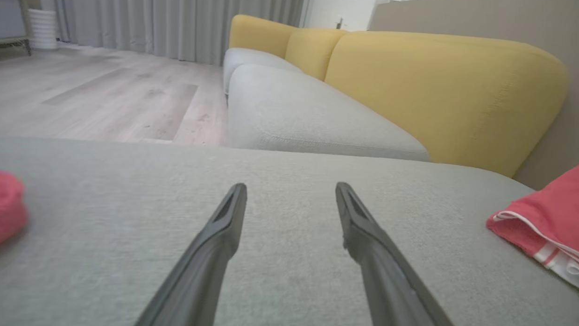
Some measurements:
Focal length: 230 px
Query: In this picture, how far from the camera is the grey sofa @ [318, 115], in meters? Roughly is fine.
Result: I'd say 0.65 meters.
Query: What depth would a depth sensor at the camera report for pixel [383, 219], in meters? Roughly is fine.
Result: I'd estimate 0.24 meters.
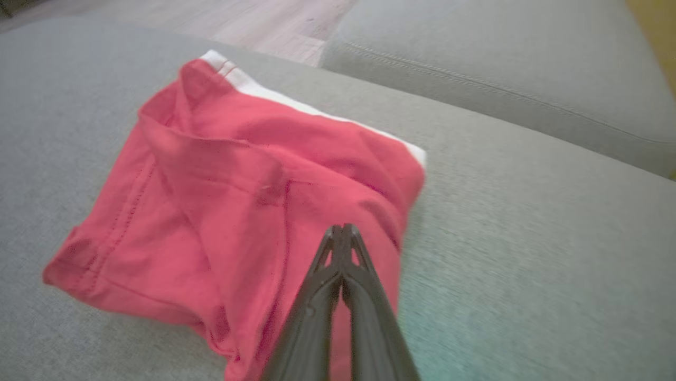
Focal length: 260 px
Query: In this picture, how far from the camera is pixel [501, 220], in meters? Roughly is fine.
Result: I'd say 0.18 meters.
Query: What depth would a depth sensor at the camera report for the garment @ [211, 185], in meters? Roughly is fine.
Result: I'd estimate 0.12 meters.
